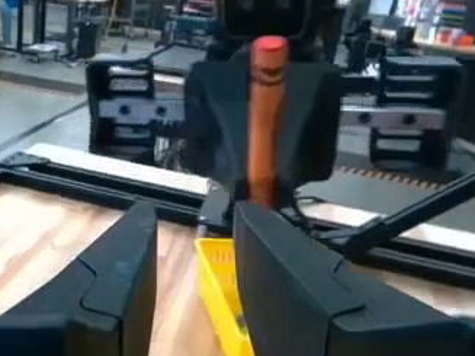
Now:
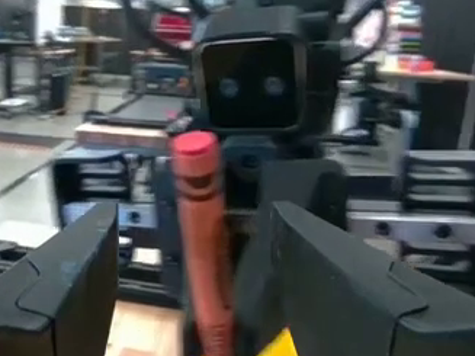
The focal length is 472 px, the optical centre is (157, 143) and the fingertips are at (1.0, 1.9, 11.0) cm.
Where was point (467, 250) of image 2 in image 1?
[422, 134]
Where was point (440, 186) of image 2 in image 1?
[410, 86]
